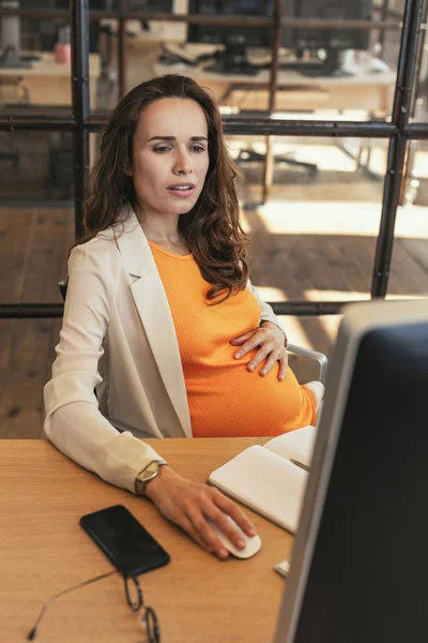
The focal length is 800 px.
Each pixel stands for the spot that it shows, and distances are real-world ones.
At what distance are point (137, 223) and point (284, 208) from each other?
3408 mm

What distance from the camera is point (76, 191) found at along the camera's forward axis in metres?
2.08

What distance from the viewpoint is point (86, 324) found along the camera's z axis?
144cm

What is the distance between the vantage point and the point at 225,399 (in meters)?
1.60

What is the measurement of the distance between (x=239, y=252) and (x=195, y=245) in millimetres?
116

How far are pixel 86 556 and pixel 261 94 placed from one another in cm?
486

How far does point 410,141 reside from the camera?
2156 mm

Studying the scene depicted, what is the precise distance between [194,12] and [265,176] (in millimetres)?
1343

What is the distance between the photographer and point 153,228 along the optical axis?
1.66 meters

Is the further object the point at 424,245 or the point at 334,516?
the point at 424,245

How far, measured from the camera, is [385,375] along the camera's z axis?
1.73ft

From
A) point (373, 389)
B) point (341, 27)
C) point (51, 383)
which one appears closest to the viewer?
point (373, 389)

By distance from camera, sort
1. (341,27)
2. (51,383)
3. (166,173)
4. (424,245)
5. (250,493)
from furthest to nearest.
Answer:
(341,27) > (424,245) > (166,173) > (51,383) > (250,493)

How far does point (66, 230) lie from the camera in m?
4.46

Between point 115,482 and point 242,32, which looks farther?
point 242,32

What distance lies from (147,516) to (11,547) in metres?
0.18

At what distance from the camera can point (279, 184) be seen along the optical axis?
5051mm

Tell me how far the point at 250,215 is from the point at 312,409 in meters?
3.18

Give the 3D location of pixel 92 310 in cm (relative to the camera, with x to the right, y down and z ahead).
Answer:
(-22, -2, 146)

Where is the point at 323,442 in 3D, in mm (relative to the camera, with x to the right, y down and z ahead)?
(78, 85, 568)

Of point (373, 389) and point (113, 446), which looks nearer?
point (373, 389)

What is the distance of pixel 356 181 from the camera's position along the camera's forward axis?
17.0ft

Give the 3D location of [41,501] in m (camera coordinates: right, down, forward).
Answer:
(-0.24, 0.25, 1.13)
